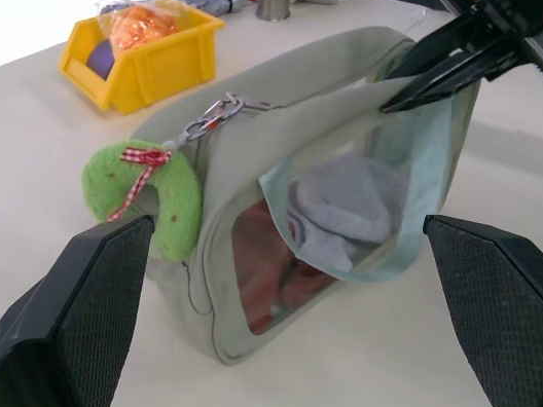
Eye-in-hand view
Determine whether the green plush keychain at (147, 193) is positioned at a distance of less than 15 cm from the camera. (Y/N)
N

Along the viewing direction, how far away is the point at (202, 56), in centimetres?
49.0

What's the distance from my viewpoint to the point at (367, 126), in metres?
0.229

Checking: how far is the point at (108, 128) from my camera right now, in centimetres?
44.5

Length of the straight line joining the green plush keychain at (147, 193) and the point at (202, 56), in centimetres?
34.3

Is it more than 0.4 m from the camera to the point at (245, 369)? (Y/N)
N

